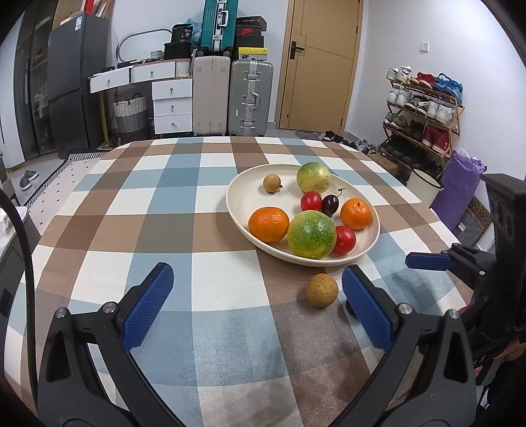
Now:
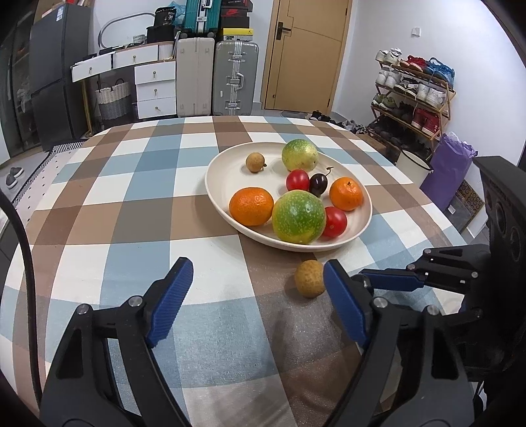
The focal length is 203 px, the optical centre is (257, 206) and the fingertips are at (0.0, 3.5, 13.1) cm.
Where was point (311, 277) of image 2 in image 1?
[321, 288]
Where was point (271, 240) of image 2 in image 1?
[286, 255]
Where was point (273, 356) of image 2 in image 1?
[285, 359]
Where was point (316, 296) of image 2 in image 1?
[326, 306]
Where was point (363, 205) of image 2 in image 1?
[372, 224]
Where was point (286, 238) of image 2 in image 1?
[300, 254]
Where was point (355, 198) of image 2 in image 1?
[364, 218]
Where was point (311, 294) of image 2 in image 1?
[321, 304]
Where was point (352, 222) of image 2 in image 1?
[361, 240]
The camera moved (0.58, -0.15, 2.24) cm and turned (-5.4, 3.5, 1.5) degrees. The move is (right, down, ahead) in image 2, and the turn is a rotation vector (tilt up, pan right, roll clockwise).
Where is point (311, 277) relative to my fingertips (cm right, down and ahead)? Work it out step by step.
Match in image 1: (321, 288)
Lens distortion: too large to triangulate
Estimated depth ≈ 17.3 cm
Right of the camera ≈ 4.9 cm
Down from the camera ≈ 6.6 cm
Offset = (right, down, depth) − fingertips = (4.9, 6.6, 17.3) − (0.0, 3.5, 13.1) = (4.9, 3.1, 4.2) cm
Between the fingers? no
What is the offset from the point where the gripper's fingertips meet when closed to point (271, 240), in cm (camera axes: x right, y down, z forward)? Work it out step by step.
Match in image 1: (286, 255)
Lens distortion: small
Corrected for the turn = (286, 255) rotated by (5.4, -3.5, -1.5) degrees = (274, 234)
Parallax in y = 234 − 240 = -6 px, too small to triangulate
Estimated depth ≈ 19.5 cm
Right of the camera = (x − centre x) × depth / focal length = (271 − 257) × 19.5 / 203 = 1.3 cm
Down from the camera = (y − centre y) × depth / focal length = (240 − 206) × 19.5 / 203 = 3.3 cm
Offset = (right, down, depth) − fingertips = (1.3, 3.3, 19.5) − (0.0, 3.5, 13.1) = (1.3, -0.2, 6.4) cm
Between the fingers? no
